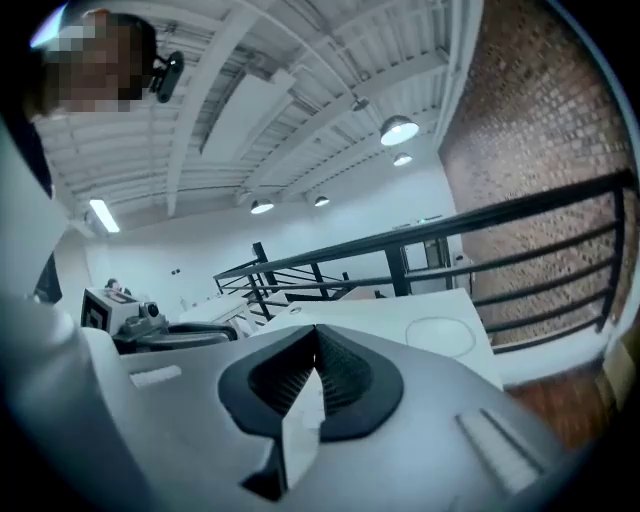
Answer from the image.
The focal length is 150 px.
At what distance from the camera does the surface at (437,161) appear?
Roughly 3.517 meters from the viewpoint.
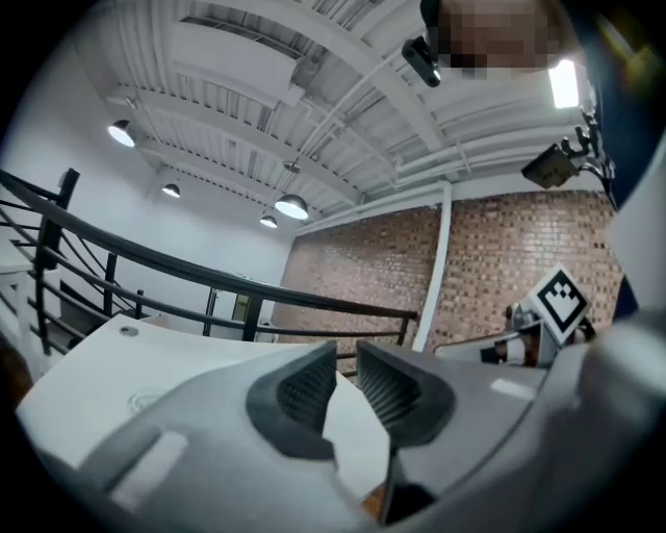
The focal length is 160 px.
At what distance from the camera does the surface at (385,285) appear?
Roughly 2.080 meters from the viewpoint.
